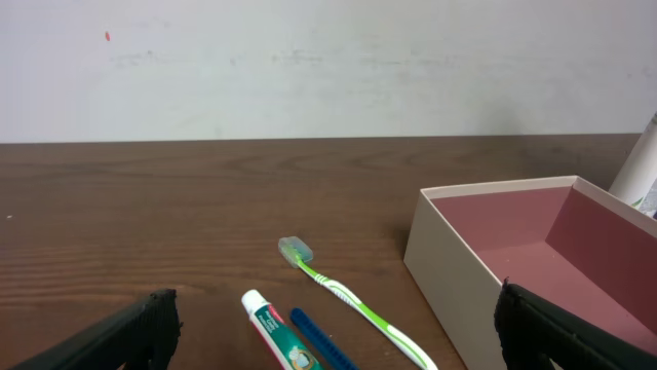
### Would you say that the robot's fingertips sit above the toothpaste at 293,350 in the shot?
Yes.

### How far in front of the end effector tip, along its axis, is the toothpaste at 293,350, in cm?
9.3 centimeters.

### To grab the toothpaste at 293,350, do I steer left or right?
My answer: left.

